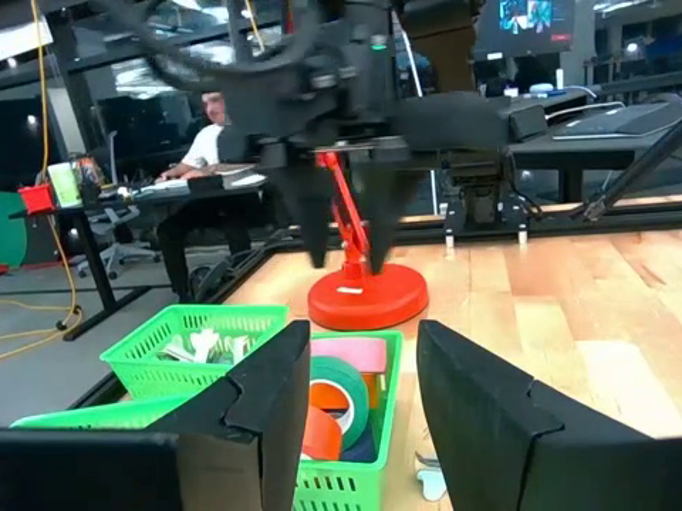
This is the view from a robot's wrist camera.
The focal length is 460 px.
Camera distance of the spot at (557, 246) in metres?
Approximately 0.689 meters.
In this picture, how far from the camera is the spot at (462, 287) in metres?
Approximately 0.596 meters.
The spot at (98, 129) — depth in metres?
Approximately 3.701 meters.
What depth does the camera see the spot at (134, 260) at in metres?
Approximately 3.675 meters.
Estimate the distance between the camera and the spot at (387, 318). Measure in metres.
Approximately 0.528 meters.
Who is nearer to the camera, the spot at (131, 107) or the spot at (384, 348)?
The spot at (384, 348).
